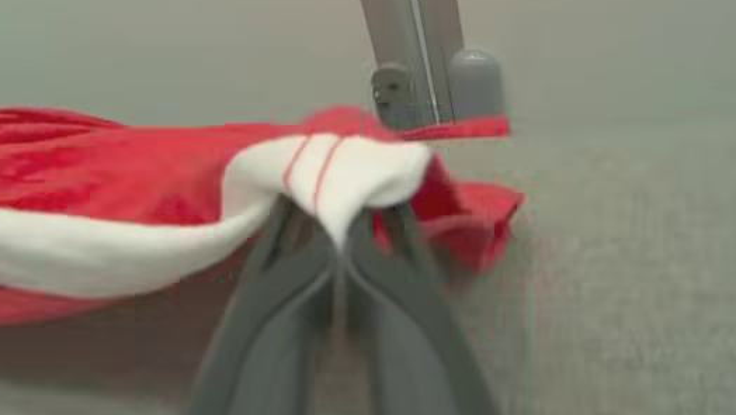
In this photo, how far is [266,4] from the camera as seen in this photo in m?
0.548

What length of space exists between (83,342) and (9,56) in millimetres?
531

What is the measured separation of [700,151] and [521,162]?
2.41 inches

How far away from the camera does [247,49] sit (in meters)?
0.582

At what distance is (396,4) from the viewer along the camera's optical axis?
1.745 feet

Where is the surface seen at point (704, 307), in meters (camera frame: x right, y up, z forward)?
(0.091, -0.026, 0.199)

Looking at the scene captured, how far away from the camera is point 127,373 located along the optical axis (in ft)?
0.699

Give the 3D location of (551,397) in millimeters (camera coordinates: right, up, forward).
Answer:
(46, -47, 185)

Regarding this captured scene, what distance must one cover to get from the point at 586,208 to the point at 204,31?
427 millimetres

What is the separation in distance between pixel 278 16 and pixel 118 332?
38.3 centimetres

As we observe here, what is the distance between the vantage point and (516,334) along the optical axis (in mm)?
202

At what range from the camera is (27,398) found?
0.700 feet

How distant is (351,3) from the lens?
0.535 m

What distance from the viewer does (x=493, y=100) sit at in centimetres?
57.7

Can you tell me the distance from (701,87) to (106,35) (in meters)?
0.497

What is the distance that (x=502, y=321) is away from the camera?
20.7 cm

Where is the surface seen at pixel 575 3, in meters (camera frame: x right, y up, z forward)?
(0.153, 0.150, 0.505)
